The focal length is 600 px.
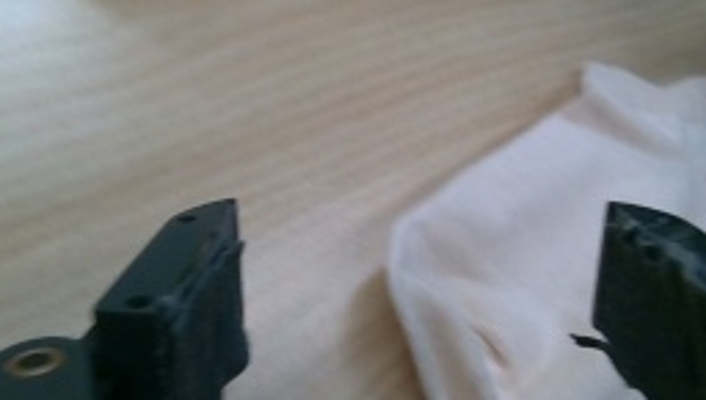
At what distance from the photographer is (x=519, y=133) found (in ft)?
0.63

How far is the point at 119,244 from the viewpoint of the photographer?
0.13 m

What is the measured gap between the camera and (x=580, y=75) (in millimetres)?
226

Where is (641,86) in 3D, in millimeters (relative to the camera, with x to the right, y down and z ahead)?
(103, -40, 214)

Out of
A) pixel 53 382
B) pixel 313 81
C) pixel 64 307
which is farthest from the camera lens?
pixel 313 81

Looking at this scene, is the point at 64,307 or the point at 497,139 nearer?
the point at 64,307

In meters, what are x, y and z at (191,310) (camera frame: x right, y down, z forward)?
(-0.019, 0.013, 0.070)

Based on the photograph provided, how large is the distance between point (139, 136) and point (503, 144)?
10.5 cm

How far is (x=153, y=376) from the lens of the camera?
6.6cm

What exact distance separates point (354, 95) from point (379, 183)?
0.109ft

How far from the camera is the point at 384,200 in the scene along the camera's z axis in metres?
0.16

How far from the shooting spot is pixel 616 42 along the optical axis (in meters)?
0.25

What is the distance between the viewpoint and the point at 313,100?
0.17 metres

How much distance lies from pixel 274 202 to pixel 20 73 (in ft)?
0.23

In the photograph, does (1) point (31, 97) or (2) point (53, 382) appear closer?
(2) point (53, 382)

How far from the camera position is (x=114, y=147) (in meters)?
0.14
